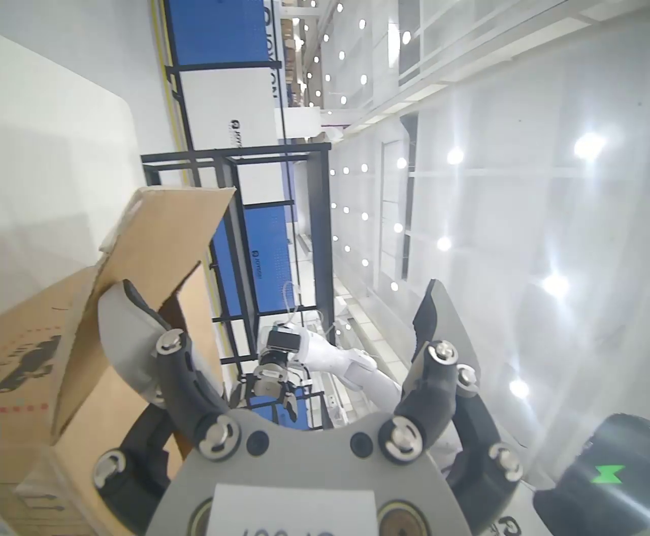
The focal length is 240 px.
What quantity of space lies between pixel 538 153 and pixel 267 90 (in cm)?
368.9

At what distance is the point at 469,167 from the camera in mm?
4083

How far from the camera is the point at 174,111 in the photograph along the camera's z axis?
246.8 centimetres

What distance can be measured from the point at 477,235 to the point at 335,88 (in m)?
4.259

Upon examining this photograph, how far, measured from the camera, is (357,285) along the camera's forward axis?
651.8 cm

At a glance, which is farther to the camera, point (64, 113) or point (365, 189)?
point (365, 189)

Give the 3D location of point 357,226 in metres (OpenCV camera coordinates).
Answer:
(1.205, -1.175, 6.222)

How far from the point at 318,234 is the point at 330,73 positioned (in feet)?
18.929

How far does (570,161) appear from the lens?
9.095 ft

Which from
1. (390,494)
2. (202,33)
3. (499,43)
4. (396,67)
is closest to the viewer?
(390,494)

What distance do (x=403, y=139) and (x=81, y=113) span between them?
545.1 centimetres

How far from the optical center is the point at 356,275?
6.561 m

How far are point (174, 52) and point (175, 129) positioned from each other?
2.411 ft

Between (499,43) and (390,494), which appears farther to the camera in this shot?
(499,43)

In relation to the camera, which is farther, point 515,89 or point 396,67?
point 396,67

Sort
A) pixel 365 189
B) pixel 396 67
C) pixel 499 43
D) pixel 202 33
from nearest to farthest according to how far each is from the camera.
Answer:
1. pixel 202 33
2. pixel 499 43
3. pixel 396 67
4. pixel 365 189

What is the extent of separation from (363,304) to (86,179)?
6.394m

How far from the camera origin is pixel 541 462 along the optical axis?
3418 millimetres

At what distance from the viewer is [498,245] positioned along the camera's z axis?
396.0 cm

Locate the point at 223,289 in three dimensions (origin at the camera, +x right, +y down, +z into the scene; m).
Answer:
(-1.180, 0.229, 3.273)

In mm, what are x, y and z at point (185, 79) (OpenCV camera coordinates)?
(-1291, -1982, 2379)

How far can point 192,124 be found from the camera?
2.543 meters

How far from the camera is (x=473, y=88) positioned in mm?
3755
